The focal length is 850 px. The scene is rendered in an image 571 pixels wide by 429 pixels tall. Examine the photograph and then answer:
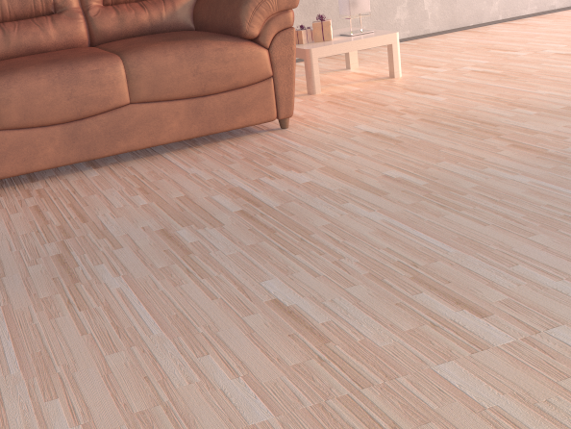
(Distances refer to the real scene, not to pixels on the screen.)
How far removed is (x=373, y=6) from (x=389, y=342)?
429 centimetres

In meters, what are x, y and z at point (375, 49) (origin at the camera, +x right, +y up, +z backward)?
(0.59, 1.09, -5.71)

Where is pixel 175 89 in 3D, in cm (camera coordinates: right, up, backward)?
(-46, 52, -350)

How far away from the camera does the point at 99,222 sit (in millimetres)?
2797

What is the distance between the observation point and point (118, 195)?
3080mm

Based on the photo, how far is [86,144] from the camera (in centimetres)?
341

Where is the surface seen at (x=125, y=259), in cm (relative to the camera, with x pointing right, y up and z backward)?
(-46, -13, -244)

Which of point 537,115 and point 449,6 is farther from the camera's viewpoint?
point 449,6

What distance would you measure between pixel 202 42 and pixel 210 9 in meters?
0.44

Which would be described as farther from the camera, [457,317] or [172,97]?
[172,97]

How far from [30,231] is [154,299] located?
85 centimetres

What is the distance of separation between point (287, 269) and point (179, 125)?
1492mm

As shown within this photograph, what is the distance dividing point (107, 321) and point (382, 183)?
117 cm

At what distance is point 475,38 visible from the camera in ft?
18.4

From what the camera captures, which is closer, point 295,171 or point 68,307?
point 68,307

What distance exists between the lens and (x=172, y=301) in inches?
83.3

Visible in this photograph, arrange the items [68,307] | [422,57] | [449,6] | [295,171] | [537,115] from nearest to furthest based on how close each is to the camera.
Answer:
[68,307]
[295,171]
[537,115]
[422,57]
[449,6]

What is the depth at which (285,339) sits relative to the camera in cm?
186

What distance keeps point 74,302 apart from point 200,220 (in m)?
0.63

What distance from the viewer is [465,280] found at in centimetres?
206

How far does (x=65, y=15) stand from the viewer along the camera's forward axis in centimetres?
388

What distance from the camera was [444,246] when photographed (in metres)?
2.28

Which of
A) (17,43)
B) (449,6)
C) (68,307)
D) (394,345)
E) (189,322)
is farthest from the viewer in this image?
(449,6)
